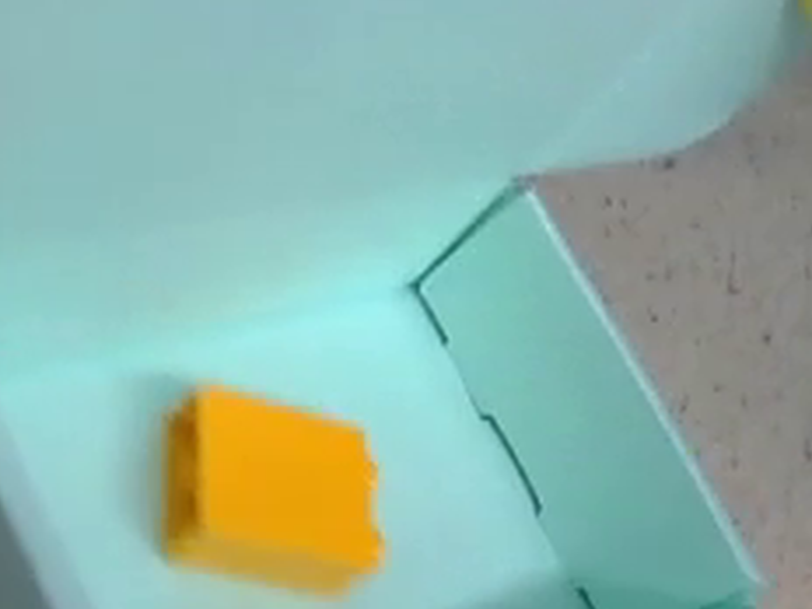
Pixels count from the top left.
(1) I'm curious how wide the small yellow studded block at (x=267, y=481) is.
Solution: About 4.1 centimeters.
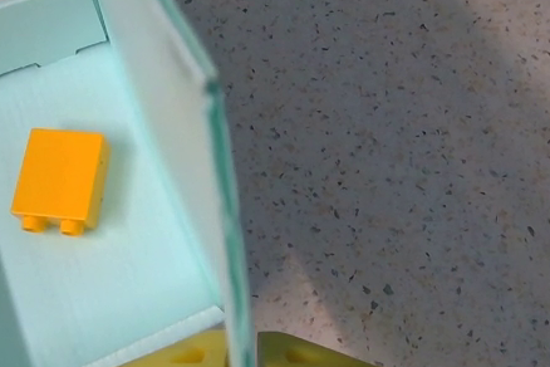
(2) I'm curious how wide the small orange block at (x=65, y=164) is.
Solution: About 3.3 centimeters.
